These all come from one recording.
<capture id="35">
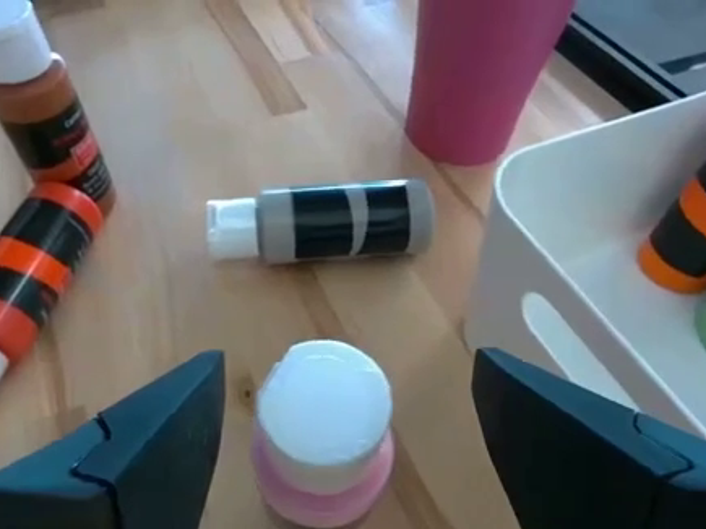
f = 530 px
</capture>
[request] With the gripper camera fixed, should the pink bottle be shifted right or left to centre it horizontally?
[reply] left
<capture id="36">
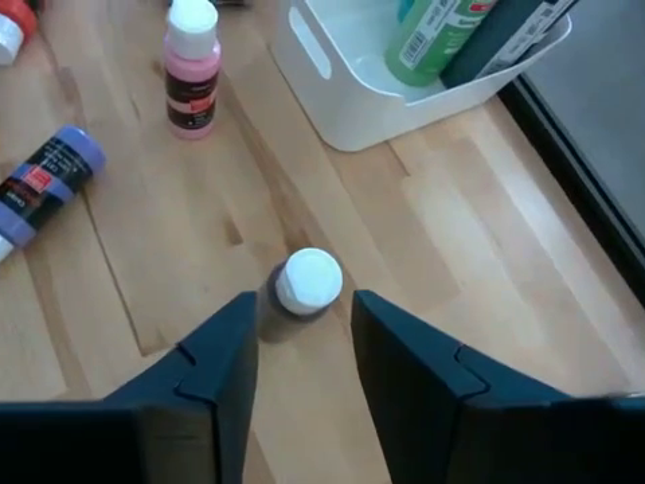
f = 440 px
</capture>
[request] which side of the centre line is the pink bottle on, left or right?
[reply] left
